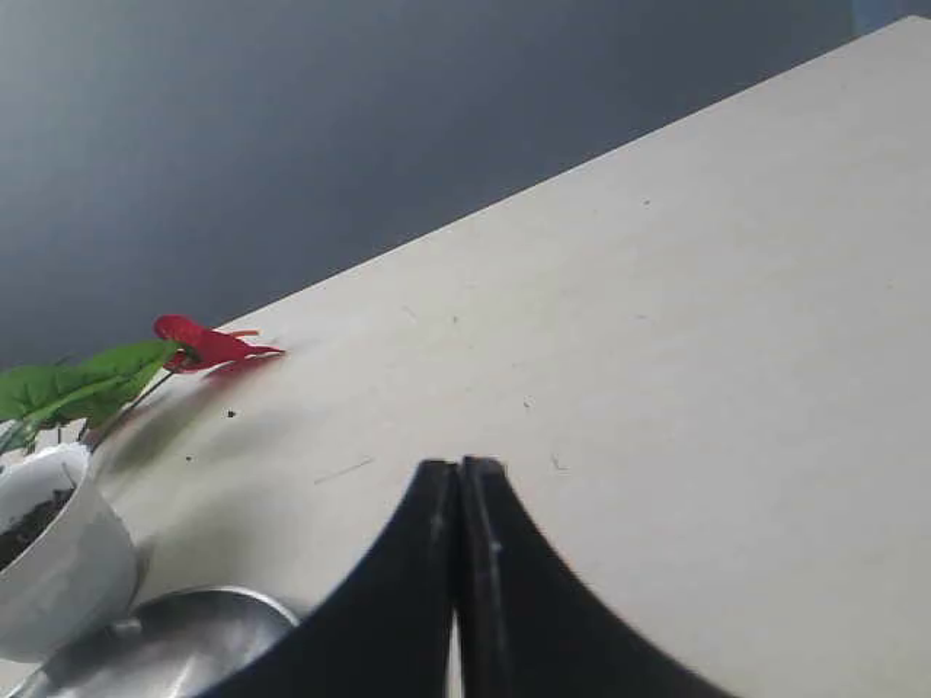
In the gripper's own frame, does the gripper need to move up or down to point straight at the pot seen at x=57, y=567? down
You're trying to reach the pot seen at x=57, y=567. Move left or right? left
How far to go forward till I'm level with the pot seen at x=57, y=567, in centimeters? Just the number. 21.9
